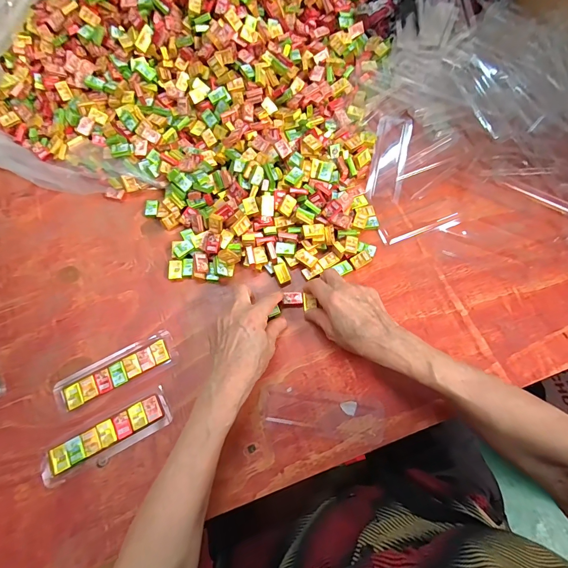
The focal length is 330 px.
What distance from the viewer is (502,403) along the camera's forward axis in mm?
314

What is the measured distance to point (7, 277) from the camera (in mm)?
445

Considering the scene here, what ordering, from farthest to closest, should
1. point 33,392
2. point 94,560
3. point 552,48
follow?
point 552,48 > point 33,392 > point 94,560

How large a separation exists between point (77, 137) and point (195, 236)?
0.842 feet

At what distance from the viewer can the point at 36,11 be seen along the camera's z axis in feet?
1.710

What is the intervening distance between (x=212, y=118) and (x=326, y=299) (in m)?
0.337

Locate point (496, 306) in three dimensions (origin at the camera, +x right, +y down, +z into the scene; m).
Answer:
(0.274, 0.028, 0.431)

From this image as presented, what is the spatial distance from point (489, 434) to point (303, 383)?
0.189 meters

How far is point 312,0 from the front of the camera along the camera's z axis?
21.81 inches

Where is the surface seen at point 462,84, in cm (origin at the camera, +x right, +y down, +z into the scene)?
(25.9, -29.0, 48.7)

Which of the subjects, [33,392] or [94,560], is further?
[33,392]

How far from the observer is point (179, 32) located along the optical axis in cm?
52.0

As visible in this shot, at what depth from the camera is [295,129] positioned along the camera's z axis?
502 millimetres

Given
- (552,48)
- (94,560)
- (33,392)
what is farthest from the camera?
(552,48)

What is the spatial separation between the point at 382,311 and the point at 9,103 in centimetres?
64.5

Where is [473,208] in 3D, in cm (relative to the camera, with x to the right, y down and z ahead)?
(27.6, -11.0, 48.7)

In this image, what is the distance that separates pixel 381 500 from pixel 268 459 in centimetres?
14.4

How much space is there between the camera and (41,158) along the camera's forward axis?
1.610 feet

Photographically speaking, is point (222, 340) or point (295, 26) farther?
point (295, 26)

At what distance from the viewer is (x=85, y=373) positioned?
38.7 centimetres

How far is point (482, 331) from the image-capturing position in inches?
16.46

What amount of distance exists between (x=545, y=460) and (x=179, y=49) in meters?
0.690

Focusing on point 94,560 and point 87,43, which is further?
point 87,43
